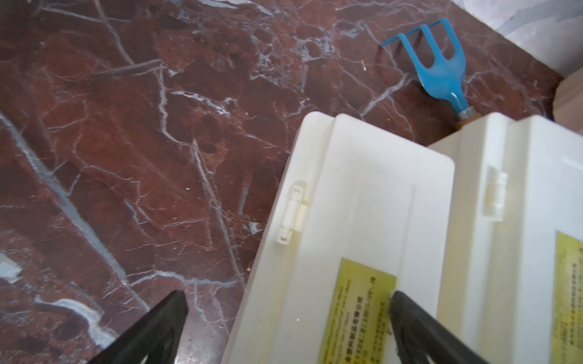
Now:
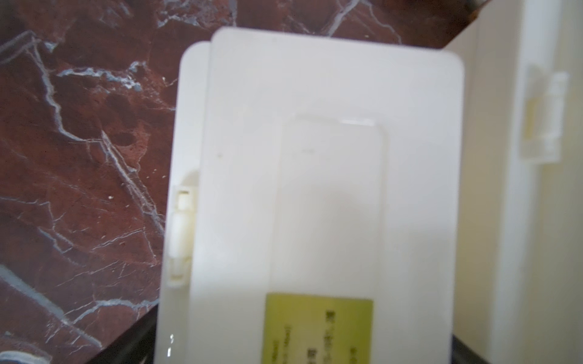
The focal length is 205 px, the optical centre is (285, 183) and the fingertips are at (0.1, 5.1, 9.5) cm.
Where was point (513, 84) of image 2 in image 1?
[480, 174]
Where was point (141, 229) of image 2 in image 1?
[205, 218]
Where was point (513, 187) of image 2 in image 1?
[480, 233]
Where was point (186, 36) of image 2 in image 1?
[268, 90]
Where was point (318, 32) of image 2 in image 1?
[357, 109]
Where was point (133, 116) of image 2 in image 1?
[219, 134]
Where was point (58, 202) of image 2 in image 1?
[146, 183]
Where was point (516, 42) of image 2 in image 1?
[483, 152]
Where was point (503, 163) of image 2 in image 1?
[474, 218]
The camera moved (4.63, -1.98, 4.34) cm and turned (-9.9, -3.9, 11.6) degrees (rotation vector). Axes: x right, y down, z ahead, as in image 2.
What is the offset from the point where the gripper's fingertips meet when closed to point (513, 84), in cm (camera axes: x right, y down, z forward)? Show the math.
Same point in image 1: (480, 174)
Lens distortion: small
With the camera's turn undone = (480, 174) rotated by (9.9, 3.9, -11.6) degrees = (507, 90)
Disparity in x = 507 - 513 = -6 px, too small to triangulate
Estimated depth: about 7.8 cm
Right of the camera: about 8.7 cm
Down from the camera: about -3.5 cm
Offset = (right, down, depth) - fingertips = (8.7, -3.5, 7.8) - (0.1, 5.1, 9.5) = (8.6, -8.6, -1.7) cm
If I closed now, would that point be between the fingertips? no
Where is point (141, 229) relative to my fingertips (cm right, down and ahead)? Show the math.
Same point in image 1: (205, 218)
Lens distortion: small
With the camera's turn undone = (205, 218) rotated by (9.9, 3.9, -11.6) degrees = (227, 195)
Disparity in x = 227 - 141 = 86 px
Pixels from centre = 227 - 285 = -58 px
Depth = (focal length * move right - pixels from centre * move ahead) / disparity = (205 * 4.63 - (-58) * 4.34) / 86 = (949.15 - (-251.72)) / 86 = 1200.87 / 86 = 14.0 cm
Right of the camera: about -9.9 cm
Down from the camera: about 2.9 cm
Offset = (right, down, depth) - fingertips = (-9.9, 2.9, 14.0) - (0.1, 5.1, 9.5) = (-10.0, -2.2, 4.5) cm
If I closed now, would that point be between the fingertips? no
